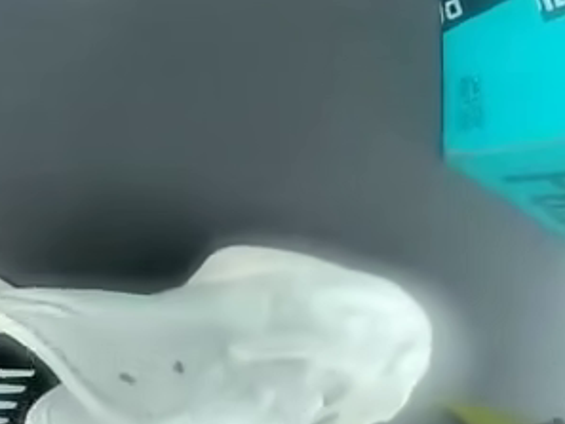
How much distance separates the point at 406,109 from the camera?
11.06 inches

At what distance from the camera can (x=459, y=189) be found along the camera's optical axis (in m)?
0.31

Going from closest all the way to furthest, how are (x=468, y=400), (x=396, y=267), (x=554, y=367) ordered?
1. (x=396, y=267)
2. (x=468, y=400)
3. (x=554, y=367)

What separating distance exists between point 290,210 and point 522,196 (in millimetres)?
250

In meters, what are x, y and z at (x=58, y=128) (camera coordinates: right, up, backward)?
(-0.100, 0.040, -0.158)

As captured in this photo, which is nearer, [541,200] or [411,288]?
[411,288]

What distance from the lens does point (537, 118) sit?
0.745 feet

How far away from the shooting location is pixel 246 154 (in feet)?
0.69

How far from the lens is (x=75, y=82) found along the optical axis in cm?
16.3

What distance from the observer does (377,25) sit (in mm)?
273

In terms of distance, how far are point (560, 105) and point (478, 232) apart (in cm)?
14.6

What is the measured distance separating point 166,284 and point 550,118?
253 mm

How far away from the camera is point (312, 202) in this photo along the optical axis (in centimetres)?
22.9

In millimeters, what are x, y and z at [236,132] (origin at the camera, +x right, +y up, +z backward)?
(-24, 42, -207)

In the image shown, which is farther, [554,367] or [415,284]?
[554,367]

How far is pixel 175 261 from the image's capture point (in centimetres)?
18.5

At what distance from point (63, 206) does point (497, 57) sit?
0.30 meters

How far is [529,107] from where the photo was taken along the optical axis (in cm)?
23.3

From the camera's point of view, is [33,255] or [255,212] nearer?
[33,255]

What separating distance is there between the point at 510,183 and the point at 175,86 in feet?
0.91

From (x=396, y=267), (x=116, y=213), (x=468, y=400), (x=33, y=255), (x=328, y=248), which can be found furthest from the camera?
(x=468, y=400)

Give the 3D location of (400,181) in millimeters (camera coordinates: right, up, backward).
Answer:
(81, 22, -271)

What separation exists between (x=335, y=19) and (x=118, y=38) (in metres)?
0.14
